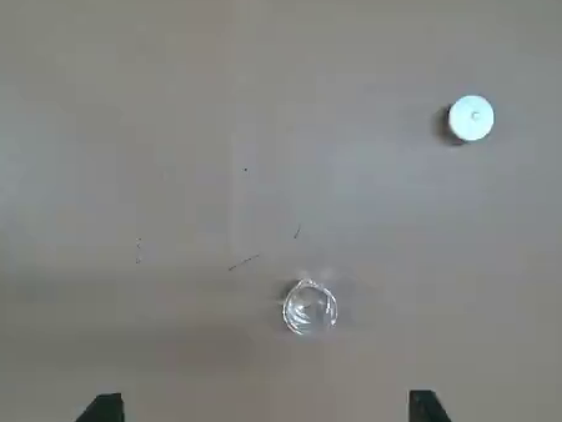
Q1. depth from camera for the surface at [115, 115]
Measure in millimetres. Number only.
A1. 607

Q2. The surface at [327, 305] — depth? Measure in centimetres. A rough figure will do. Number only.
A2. 59

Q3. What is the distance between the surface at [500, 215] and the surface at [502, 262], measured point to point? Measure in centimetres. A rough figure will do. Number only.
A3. 6

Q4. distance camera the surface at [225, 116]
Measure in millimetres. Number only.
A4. 601

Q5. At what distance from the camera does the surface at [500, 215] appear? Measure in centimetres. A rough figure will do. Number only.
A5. 59

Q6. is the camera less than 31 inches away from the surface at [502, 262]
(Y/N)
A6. Y.

